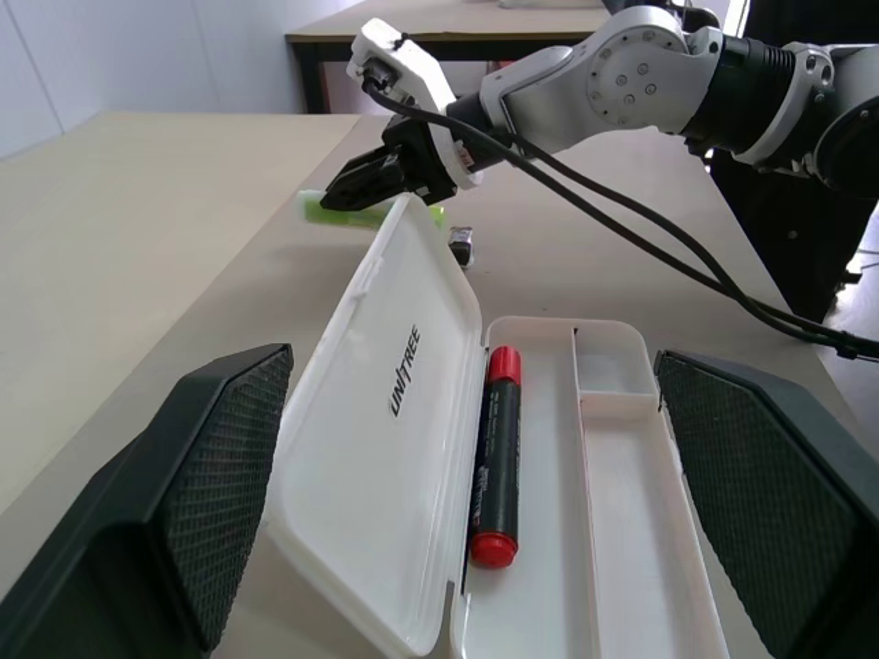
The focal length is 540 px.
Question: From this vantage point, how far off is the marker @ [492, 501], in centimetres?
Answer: 20.5 centimetres

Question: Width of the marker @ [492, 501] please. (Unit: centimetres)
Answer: 1.8 centimetres

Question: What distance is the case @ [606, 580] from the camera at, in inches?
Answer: 7.6 inches

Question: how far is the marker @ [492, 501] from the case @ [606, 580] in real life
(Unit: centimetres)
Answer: 4.8 centimetres

